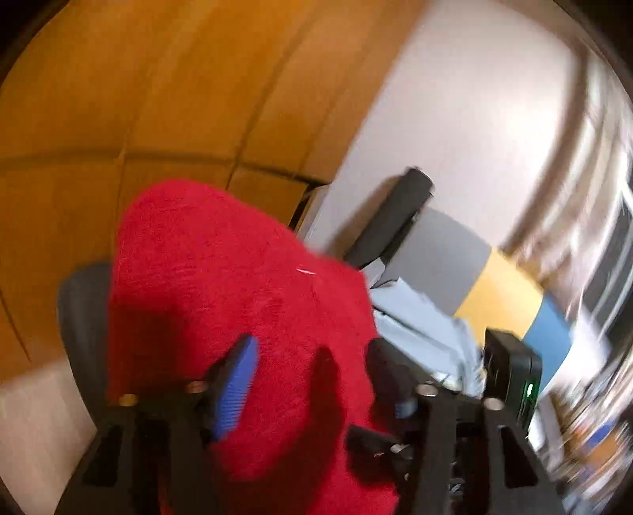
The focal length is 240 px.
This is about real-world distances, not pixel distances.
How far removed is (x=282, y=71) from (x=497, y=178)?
1.09 m

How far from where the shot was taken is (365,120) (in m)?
1.14

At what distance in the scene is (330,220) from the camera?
1.38 m

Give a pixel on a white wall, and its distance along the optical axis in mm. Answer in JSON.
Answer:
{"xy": [454, 118], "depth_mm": 912}

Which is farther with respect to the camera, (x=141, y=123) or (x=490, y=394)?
(x=141, y=123)

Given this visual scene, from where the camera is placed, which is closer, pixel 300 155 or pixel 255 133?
pixel 255 133

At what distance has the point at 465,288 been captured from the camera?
860 millimetres

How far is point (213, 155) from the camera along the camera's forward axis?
0.58 metres

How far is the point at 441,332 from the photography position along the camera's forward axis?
0.75m

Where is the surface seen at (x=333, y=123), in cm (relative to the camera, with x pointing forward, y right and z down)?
(94.6, 9.9, -68.4)

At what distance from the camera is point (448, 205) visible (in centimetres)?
104.5

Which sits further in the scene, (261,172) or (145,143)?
(261,172)

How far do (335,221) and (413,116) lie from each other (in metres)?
0.77

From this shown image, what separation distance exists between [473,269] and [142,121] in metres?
1.20

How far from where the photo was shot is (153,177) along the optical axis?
0.47m

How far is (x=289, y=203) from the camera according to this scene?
105.2cm

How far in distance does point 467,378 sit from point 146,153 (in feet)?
3.79

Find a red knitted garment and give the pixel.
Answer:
(238, 276)

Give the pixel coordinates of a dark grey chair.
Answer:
[80,309]

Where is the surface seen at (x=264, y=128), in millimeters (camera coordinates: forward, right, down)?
(671, -151, -471)
